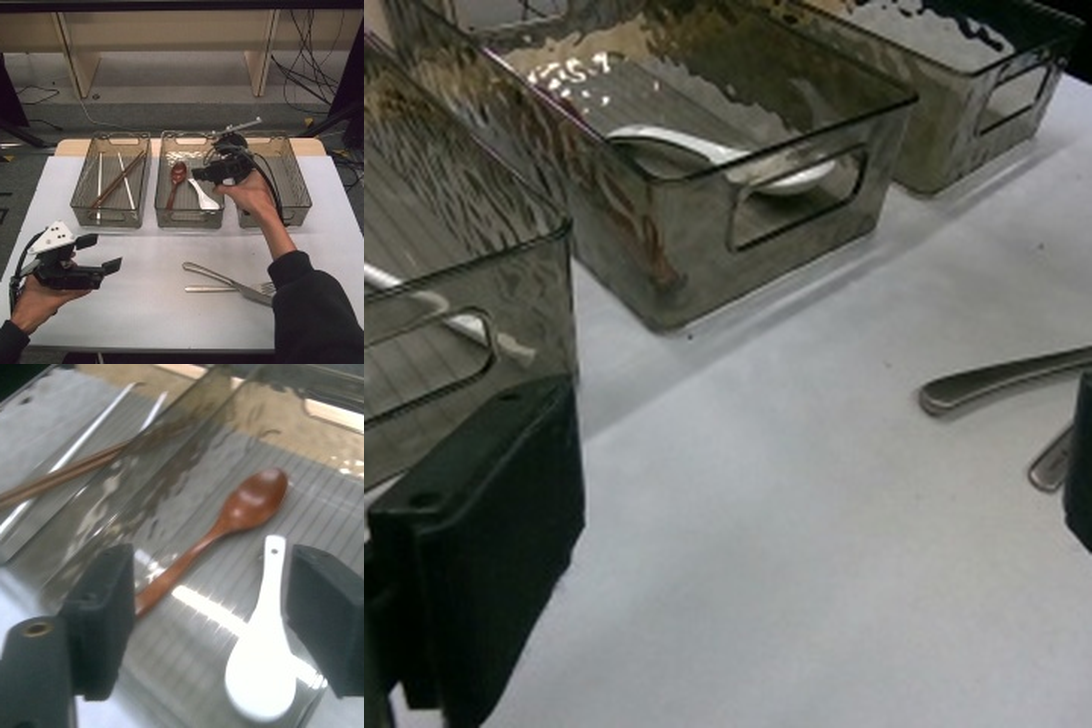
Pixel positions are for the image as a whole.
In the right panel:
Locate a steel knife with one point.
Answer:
(1086,362)

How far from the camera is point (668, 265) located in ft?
0.851

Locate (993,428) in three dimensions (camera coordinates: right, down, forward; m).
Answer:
(0.111, 0.027, 0.267)

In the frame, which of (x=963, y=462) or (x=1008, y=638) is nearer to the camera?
(x=1008, y=638)

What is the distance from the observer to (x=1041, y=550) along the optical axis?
0.753 feet

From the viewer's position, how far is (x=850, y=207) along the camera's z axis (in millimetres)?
322

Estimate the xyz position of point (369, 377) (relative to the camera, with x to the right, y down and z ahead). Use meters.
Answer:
(-0.135, 0.005, 0.255)

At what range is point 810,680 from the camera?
0.639 ft

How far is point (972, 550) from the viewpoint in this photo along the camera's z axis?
22.8cm

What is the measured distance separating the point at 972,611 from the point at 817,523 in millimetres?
59

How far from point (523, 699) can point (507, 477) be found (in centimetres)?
14.1

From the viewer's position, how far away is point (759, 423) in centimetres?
26.0

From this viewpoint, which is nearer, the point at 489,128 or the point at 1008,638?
the point at 1008,638

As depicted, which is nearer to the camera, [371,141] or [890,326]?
[890,326]

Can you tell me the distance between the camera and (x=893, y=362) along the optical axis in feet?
0.950

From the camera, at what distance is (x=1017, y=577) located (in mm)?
222

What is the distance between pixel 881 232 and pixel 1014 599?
8.20 inches

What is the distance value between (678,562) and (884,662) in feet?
0.237
